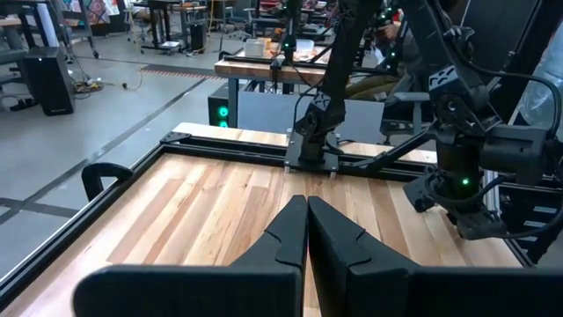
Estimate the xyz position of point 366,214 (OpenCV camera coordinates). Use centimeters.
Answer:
(16.2, 10.4, 55.5)

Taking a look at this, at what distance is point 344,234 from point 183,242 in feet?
1.456

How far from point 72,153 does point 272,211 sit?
7.882ft

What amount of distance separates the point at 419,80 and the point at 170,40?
5.104m

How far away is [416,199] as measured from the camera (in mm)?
469

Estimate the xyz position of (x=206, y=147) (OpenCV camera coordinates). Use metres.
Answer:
(-0.195, -0.034, 0.720)

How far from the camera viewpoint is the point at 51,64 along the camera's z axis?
2.676 meters

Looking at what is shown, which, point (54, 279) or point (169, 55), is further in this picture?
point (169, 55)

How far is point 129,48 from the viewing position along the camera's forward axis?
540.6cm

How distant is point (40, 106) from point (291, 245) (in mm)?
3964

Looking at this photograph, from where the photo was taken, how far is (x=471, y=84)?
1.283 feet

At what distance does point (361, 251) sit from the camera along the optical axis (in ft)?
0.210

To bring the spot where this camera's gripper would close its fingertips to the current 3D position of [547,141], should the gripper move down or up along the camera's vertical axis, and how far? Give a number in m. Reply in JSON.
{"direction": "up", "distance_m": 0.043}

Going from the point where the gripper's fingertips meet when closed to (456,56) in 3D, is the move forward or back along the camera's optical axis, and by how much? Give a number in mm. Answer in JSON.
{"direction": "forward", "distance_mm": 292}

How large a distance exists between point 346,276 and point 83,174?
0.652m

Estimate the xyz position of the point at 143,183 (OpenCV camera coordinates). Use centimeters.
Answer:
(-29.0, 4.7, 59.0)

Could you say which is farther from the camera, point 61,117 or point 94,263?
point 61,117

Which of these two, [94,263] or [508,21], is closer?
[94,263]

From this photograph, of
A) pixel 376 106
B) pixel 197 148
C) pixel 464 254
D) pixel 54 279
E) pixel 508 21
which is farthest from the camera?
pixel 508 21

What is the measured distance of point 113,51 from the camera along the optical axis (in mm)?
5212

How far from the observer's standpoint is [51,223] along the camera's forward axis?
5.299ft

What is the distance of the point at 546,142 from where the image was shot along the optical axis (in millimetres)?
351

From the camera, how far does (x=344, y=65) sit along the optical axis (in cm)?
54.3

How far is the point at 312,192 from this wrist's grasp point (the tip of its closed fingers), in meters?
0.502

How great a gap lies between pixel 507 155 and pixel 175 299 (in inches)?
17.94

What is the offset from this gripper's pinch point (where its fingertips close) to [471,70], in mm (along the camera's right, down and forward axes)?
(260, -148, 295)

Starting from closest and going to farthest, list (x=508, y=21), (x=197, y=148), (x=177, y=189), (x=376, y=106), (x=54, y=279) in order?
(x=54, y=279), (x=177, y=189), (x=197, y=148), (x=376, y=106), (x=508, y=21)
